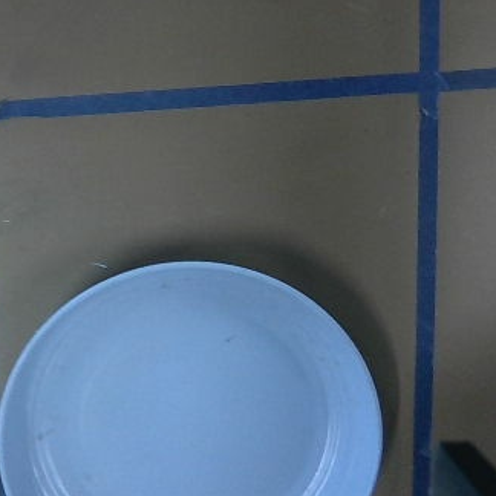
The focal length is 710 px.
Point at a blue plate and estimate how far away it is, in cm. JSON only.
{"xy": [189, 427], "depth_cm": 38.9}
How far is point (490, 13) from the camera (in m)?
0.349
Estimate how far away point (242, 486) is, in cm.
39.5
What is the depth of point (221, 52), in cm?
35.4
